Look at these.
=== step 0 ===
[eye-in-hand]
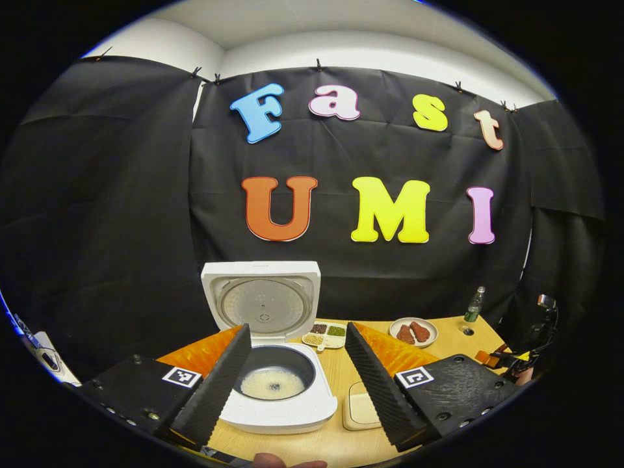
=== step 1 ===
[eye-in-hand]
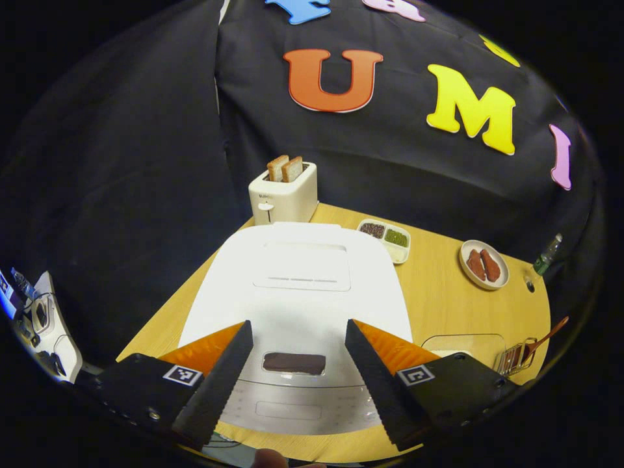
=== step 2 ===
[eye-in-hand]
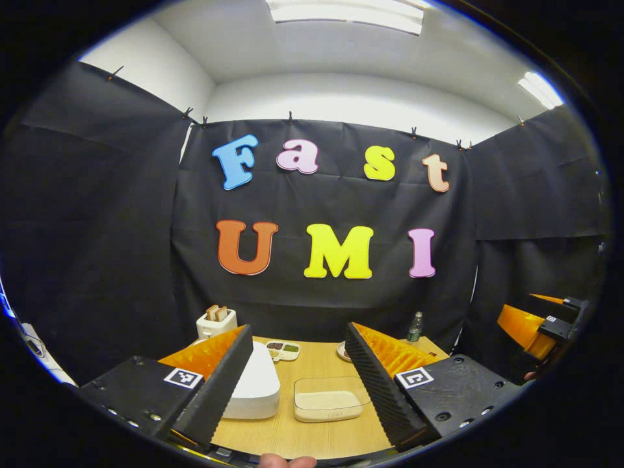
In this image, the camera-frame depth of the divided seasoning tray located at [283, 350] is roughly 0.74 metres.
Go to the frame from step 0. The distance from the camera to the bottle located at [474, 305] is 0.53 metres.
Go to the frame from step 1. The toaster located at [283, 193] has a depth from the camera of 0.42 metres.
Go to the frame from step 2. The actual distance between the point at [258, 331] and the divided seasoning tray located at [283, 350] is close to 0.21 metres.
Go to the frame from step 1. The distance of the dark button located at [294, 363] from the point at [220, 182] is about 0.75 metres.
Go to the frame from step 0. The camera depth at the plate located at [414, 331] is 0.61 metres.
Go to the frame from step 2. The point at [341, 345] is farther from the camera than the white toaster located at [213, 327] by 0.14 metres.
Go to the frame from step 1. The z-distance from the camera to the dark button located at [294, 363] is 0.14 metres.
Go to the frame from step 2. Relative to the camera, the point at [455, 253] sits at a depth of 0.88 metres.
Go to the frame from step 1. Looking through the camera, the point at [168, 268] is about 0.69 metres away.
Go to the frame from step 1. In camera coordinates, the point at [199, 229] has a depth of 0.74 metres.
